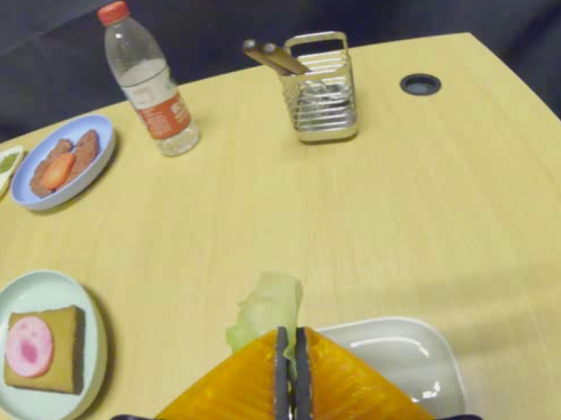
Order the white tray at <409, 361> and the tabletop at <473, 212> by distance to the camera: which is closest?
white tray
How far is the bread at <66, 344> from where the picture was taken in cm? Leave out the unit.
28.7
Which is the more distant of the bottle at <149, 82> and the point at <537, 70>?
point at <537, 70>
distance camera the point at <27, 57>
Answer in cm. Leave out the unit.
61.1
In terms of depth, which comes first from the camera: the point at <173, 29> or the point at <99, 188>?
point at <99, 188>
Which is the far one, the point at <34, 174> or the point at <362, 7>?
point at <362, 7>
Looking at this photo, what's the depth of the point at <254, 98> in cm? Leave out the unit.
52.5
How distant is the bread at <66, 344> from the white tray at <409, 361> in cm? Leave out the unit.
30.1
